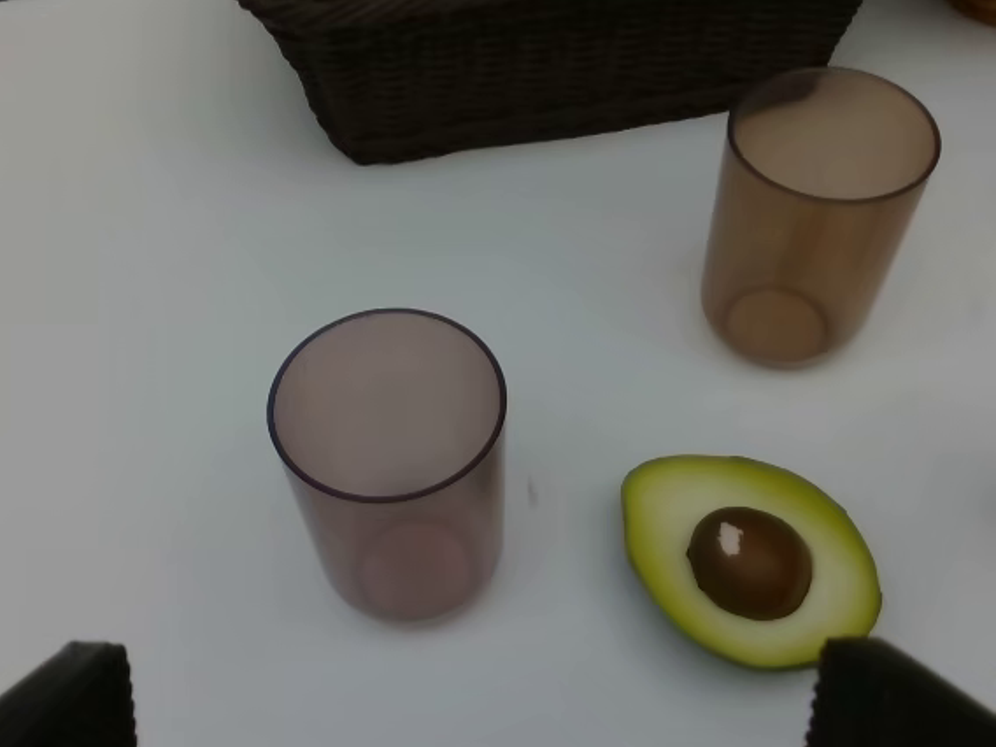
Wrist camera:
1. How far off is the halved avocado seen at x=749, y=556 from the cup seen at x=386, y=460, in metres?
0.133m
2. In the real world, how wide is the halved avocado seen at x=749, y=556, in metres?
0.076m
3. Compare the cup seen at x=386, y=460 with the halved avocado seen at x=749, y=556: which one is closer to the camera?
the halved avocado
